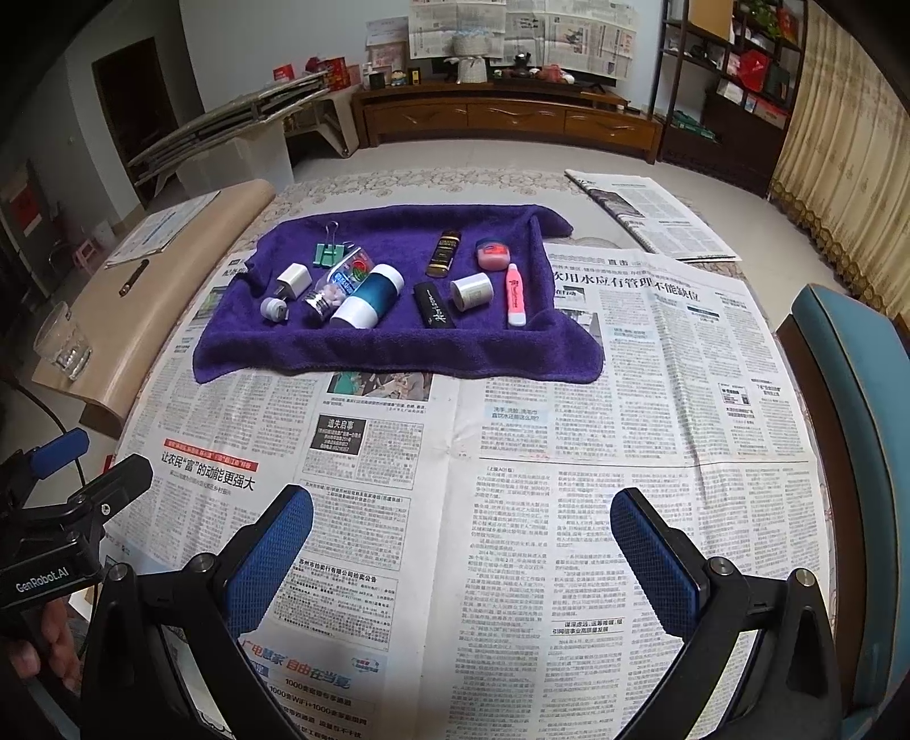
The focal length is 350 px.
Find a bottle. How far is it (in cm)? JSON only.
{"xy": [369, 296], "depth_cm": 28.9}
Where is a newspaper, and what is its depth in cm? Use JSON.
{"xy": [512, 455], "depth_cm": 24.7}
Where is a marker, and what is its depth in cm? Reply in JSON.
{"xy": [515, 294], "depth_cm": 31.3}
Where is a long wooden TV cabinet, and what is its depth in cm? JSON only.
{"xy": [512, 122], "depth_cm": 156.6}
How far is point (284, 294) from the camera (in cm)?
33.8
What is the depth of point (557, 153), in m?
1.574
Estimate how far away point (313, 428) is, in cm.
26.4
